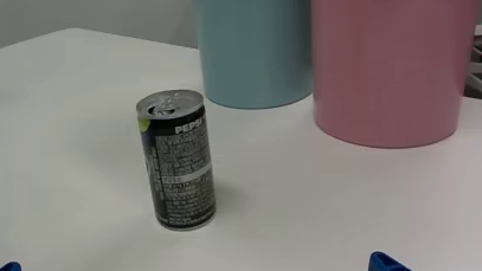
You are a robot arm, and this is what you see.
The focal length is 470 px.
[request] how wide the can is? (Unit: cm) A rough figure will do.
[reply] 5 cm
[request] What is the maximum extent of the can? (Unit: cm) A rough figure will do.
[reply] 11 cm
